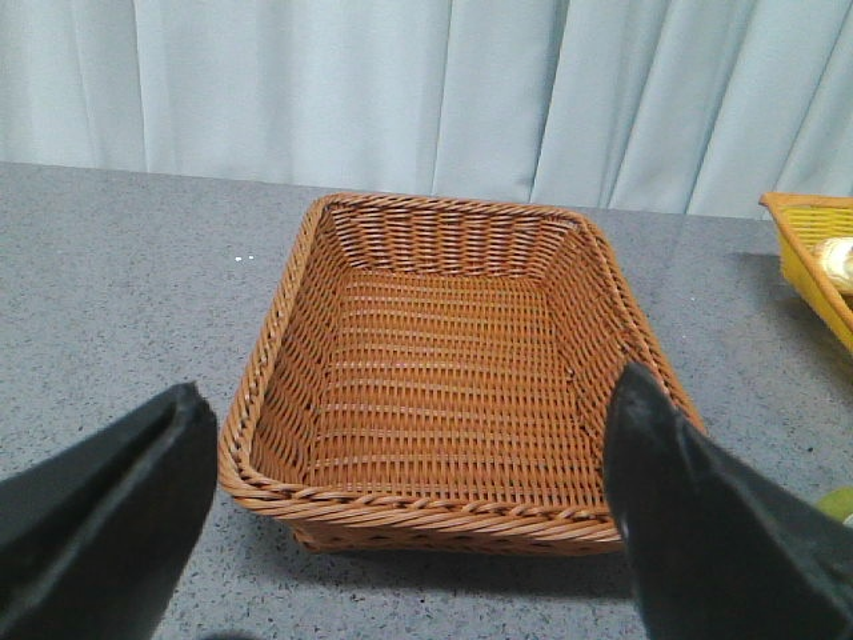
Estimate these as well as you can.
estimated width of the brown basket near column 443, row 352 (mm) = 239
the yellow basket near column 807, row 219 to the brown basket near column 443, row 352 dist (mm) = 392
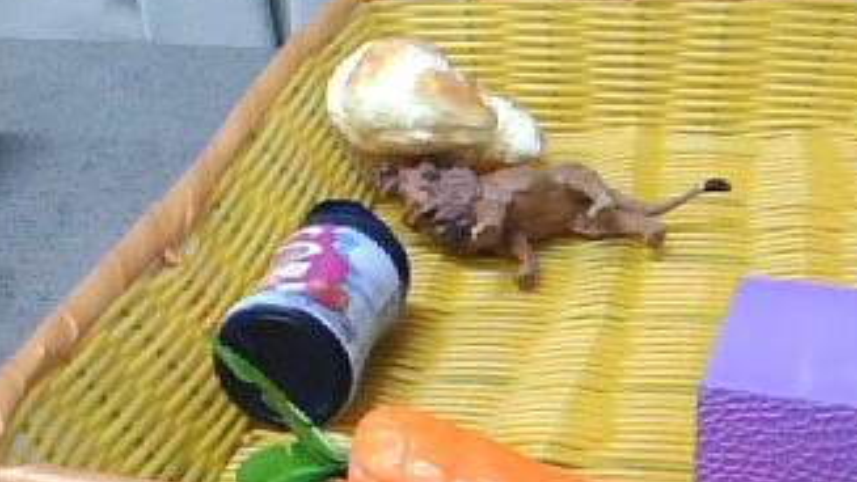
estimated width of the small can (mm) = 45
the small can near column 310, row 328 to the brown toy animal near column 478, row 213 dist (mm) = 121
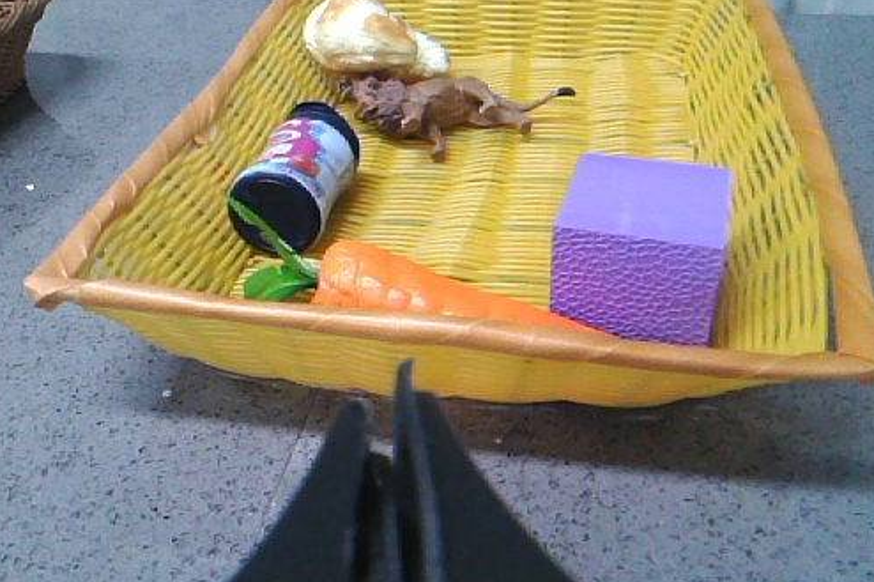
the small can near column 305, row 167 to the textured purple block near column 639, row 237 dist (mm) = 163
